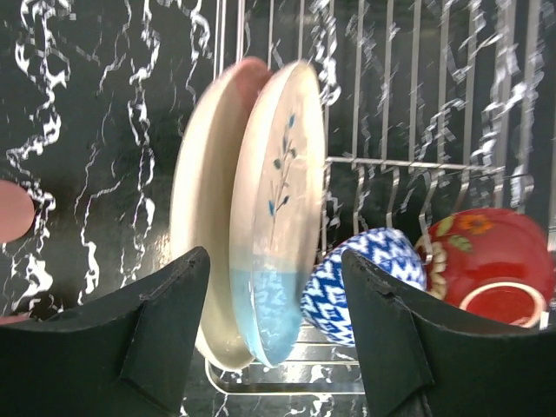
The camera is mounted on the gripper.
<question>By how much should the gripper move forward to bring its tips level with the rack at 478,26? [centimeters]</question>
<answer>Approximately 31.9 centimeters.</answer>
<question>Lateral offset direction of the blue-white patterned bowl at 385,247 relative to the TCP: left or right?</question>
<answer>Right.</answer>
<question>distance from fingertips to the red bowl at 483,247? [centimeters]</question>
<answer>Approximately 20.3 centimeters.</answer>
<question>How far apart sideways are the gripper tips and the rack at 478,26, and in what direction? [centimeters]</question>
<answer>Right: 22.2 centimeters.</answer>
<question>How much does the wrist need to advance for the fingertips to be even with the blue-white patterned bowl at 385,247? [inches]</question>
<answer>Approximately 2.7 inches.</answer>
